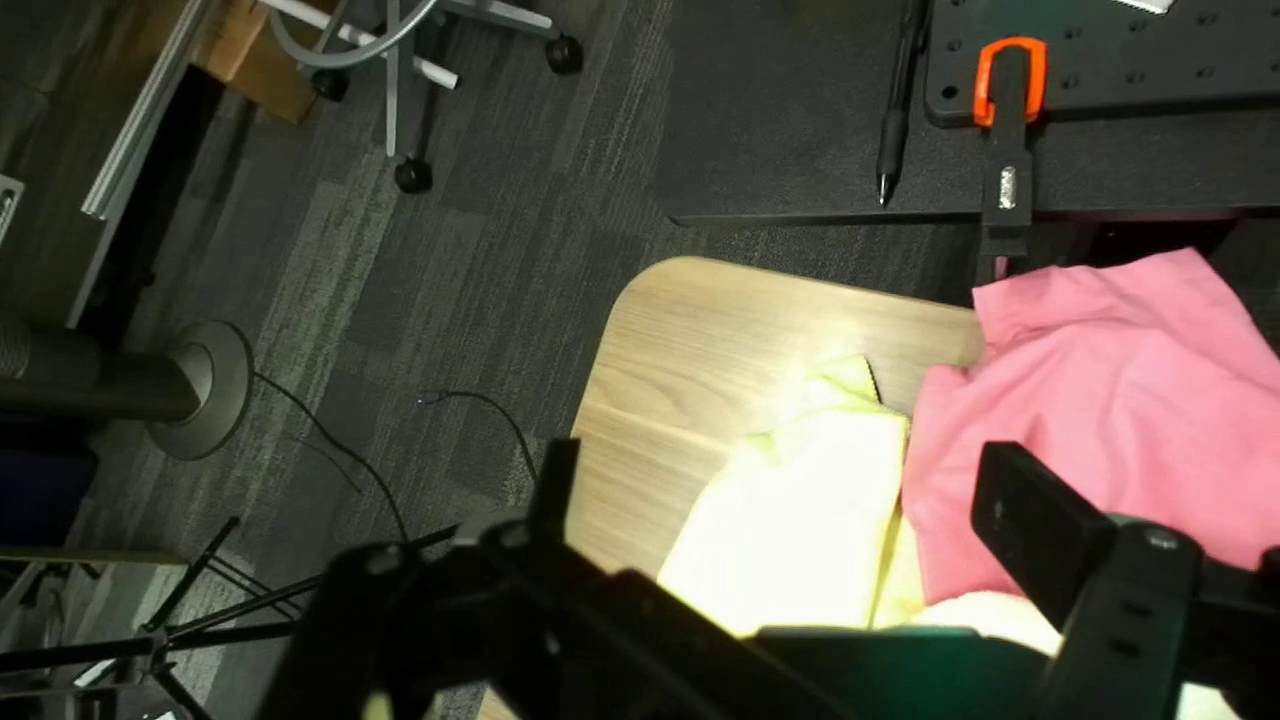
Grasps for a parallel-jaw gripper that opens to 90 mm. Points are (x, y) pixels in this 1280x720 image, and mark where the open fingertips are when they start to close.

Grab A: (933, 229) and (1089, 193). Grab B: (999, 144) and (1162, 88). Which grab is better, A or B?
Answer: A

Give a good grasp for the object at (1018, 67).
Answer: [[962, 154], [1059, 146]]

